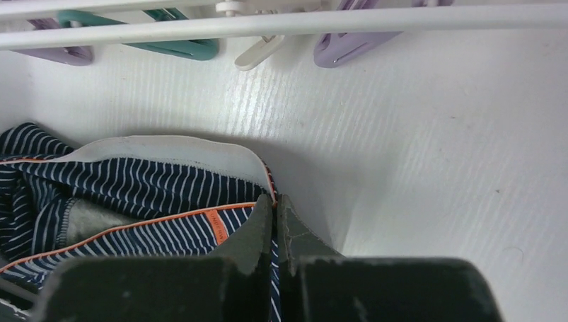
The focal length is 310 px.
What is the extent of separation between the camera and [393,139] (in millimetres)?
170

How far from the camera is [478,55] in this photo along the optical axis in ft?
0.496

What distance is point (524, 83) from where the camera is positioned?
149 millimetres

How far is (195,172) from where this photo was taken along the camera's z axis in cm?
20.2

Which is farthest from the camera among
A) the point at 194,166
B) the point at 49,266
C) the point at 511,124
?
the point at 49,266

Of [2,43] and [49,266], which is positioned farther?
[49,266]

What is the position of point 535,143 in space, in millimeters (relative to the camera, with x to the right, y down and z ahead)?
(125, -9, 153)

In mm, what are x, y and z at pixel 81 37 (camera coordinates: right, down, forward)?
(-82, -50, 122)

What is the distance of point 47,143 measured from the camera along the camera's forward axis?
0.229 meters

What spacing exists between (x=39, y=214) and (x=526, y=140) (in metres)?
0.325

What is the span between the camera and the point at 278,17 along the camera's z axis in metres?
0.103

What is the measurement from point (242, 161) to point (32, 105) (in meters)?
0.183

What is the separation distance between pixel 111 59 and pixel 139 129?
0.050 metres

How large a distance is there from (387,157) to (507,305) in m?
0.109

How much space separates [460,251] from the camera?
6.89 inches

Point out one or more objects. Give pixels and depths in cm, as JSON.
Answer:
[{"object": "teal clip", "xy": [170, 47], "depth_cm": 16.0}, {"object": "purple clip", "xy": [347, 45], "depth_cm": 13.8}, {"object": "small orange label", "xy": [216, 226], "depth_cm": 19.4}]

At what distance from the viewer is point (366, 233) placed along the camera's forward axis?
0.187 metres

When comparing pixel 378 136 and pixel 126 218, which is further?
pixel 126 218
